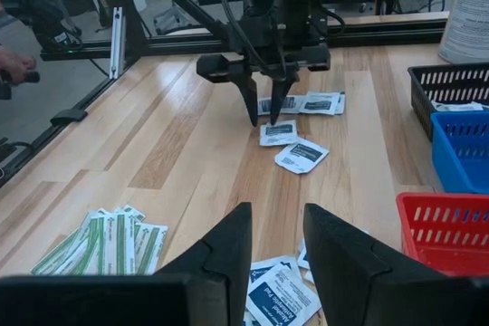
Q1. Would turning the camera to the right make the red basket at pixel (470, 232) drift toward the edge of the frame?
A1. No

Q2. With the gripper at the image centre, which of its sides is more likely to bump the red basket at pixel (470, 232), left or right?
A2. Right

